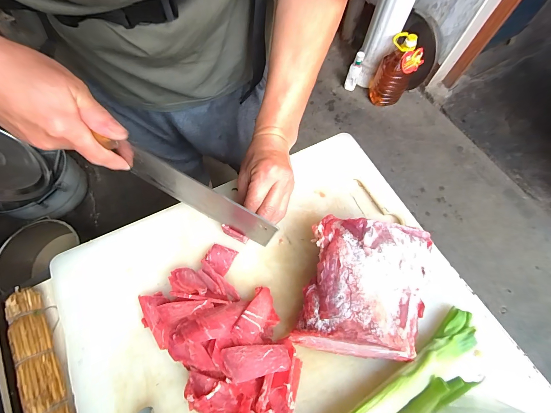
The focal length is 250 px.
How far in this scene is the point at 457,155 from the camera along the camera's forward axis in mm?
1293

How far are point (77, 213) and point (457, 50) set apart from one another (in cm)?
194.5

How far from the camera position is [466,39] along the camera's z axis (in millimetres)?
1219

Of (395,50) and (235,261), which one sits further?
(395,50)

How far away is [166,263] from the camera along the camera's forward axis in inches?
12.99

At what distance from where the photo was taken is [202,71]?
37.9 cm

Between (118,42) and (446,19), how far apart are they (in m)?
1.487

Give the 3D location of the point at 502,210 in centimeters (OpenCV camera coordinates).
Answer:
(103.8, 1.8, 116.3)

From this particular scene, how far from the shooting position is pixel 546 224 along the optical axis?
1.130 metres

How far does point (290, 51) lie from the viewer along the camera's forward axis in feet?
1.018

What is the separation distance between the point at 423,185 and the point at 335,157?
42.16 inches

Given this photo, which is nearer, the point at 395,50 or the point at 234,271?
the point at 234,271

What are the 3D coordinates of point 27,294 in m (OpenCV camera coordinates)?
(-0.292, 0.103, 0.299)

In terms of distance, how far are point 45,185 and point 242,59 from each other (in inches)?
43.25

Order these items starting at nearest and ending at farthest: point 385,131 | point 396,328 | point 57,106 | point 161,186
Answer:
point 57,106, point 396,328, point 161,186, point 385,131

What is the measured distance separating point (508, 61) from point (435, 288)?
2.017m

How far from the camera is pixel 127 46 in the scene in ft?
0.930

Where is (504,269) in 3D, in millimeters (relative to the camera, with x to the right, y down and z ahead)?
(980, 272, 1088)

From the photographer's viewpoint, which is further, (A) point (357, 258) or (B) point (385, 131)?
(B) point (385, 131)

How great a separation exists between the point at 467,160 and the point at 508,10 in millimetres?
638

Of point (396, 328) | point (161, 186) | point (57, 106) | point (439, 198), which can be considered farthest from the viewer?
point (439, 198)

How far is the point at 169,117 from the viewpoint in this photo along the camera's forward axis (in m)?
0.457

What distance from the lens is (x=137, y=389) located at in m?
0.274
